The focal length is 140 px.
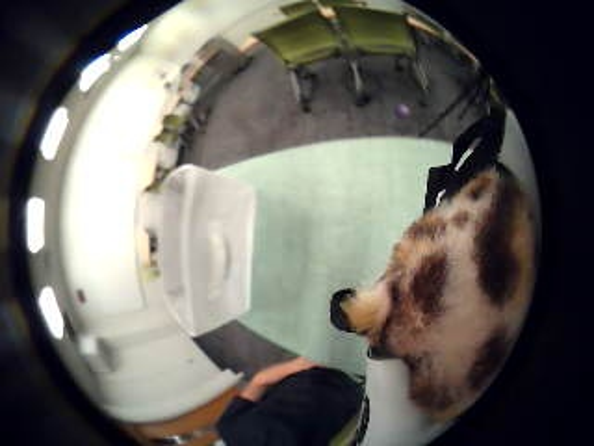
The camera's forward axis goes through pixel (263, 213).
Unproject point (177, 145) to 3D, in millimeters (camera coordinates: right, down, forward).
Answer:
(-1693, -1324, 2382)

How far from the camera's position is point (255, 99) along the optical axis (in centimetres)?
147.7

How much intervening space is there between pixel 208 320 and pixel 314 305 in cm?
22.1

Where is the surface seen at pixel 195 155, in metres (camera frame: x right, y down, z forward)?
(-1.090, -0.937, 2.078)

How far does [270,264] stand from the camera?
0.32 metres

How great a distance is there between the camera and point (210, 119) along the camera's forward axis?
2002 millimetres

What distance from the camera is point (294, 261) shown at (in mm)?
291

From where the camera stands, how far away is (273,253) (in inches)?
12.62

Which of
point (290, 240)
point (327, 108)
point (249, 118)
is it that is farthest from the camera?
point (249, 118)

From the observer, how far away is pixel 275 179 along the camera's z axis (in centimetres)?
33.6

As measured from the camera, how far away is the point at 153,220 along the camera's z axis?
2081 mm

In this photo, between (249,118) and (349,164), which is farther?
(249,118)

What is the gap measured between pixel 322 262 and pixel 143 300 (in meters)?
2.94

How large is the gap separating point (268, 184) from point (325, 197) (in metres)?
0.14

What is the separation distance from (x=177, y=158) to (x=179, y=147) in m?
0.24

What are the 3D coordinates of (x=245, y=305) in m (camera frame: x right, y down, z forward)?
(-0.046, 0.239, 0.330)

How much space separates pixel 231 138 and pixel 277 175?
62.61 inches

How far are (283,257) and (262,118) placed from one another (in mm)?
1545

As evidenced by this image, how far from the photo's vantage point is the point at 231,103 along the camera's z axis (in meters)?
1.76

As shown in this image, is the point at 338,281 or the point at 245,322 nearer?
the point at 338,281

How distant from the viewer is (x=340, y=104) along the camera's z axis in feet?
2.98

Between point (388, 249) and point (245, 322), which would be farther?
point (245, 322)

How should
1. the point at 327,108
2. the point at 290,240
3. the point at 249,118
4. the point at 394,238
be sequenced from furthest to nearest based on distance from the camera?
1. the point at 249,118
2. the point at 327,108
3. the point at 290,240
4. the point at 394,238
